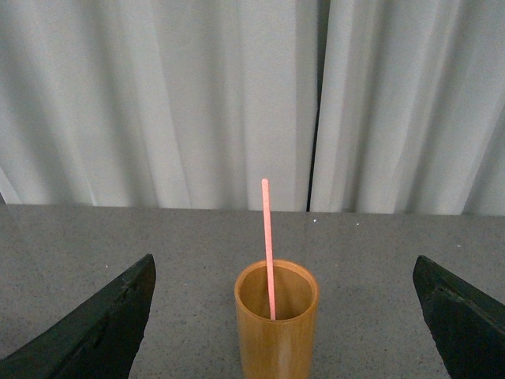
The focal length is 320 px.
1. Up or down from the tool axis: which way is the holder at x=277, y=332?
down
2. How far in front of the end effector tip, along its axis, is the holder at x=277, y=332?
9.9 centimetres
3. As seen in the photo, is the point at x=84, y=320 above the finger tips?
no
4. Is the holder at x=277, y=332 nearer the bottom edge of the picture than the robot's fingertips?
yes
